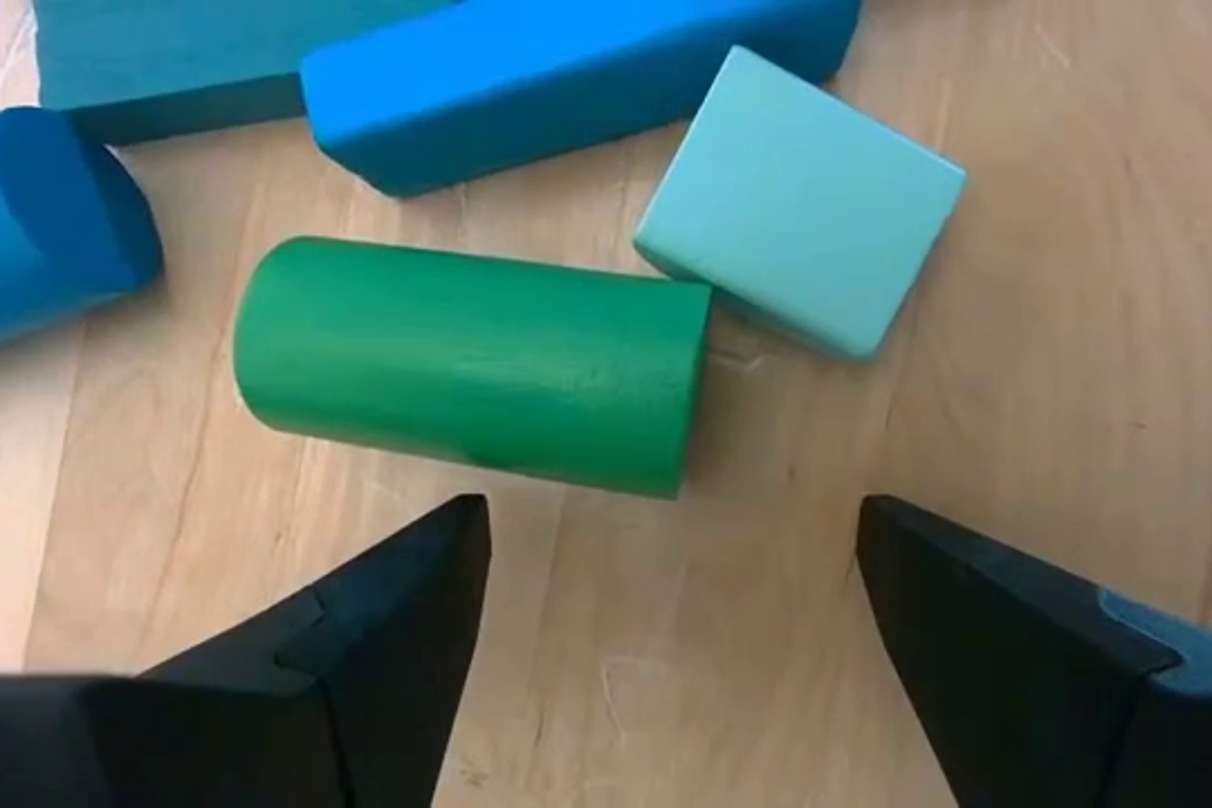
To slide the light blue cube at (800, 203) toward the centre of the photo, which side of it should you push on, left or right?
right
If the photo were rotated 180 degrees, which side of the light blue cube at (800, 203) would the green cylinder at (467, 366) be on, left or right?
right
